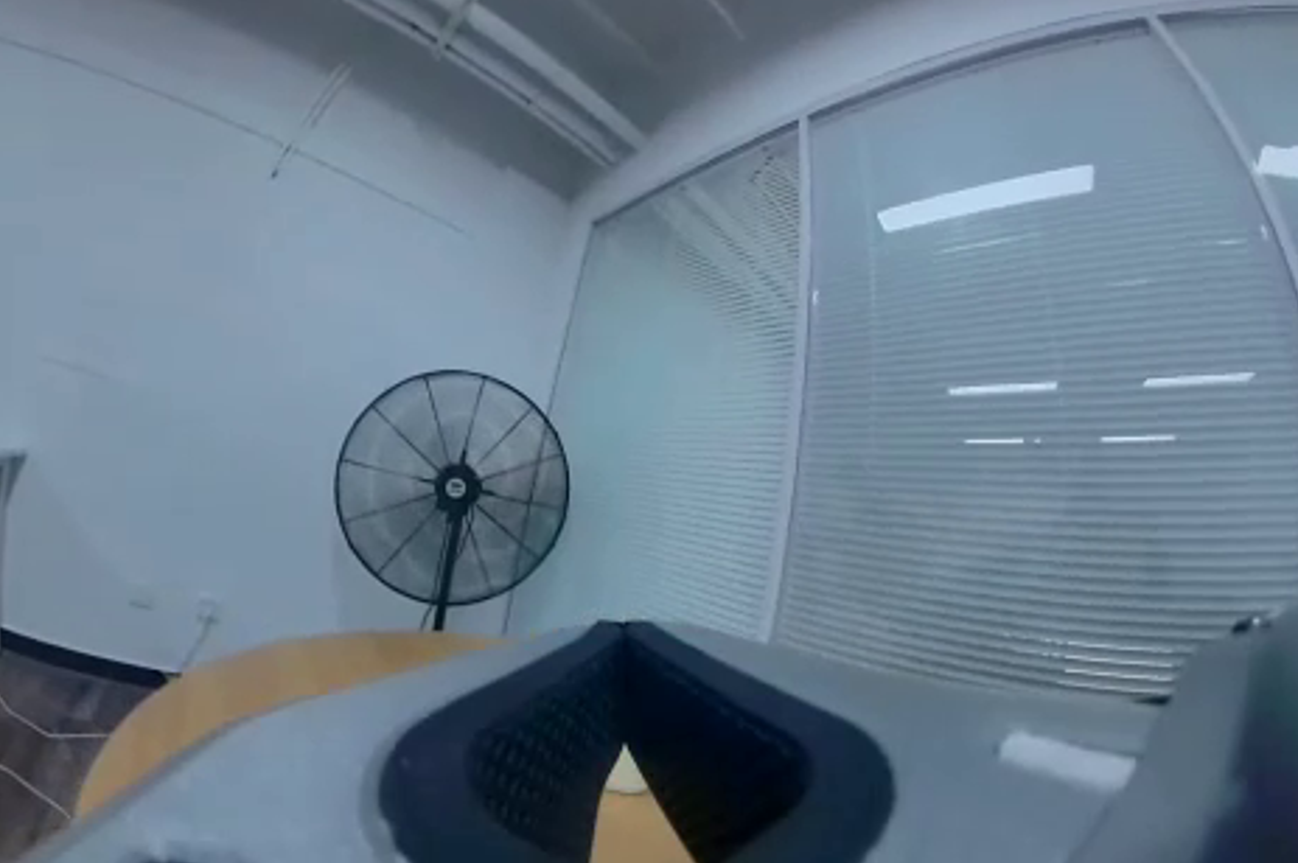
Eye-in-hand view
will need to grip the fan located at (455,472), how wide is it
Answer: I'd estimate 0.773 m.
